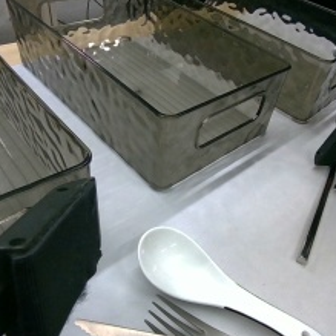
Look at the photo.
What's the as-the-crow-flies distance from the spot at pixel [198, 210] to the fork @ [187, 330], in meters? 0.093
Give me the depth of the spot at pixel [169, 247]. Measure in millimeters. 225
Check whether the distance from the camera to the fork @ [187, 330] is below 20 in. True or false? True
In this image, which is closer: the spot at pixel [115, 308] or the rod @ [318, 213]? spot at pixel [115, 308]
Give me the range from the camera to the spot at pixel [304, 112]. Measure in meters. 0.353
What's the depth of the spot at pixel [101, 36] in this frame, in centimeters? 44.8
